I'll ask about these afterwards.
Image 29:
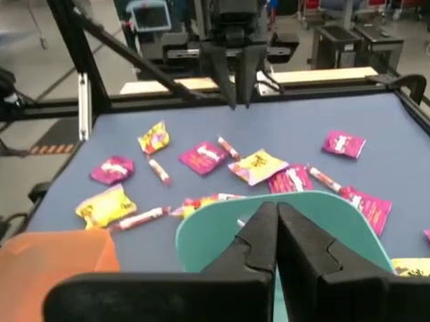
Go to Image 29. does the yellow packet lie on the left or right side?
left
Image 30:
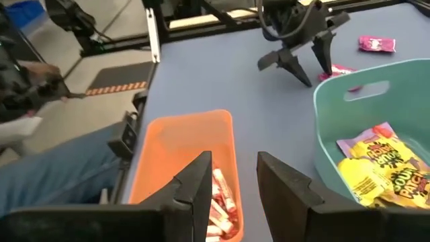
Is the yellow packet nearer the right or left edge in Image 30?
right
